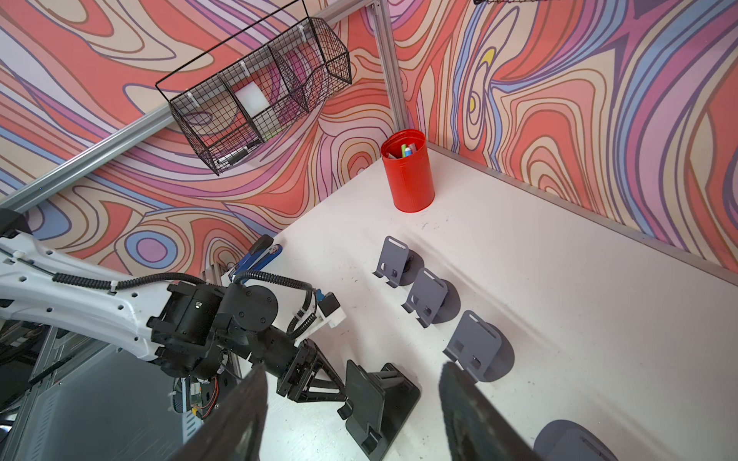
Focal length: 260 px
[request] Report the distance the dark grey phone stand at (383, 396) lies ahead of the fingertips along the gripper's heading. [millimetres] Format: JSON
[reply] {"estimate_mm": 141}
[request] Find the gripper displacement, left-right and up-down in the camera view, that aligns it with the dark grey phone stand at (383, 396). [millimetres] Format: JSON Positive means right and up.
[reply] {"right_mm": 32, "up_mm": -230}
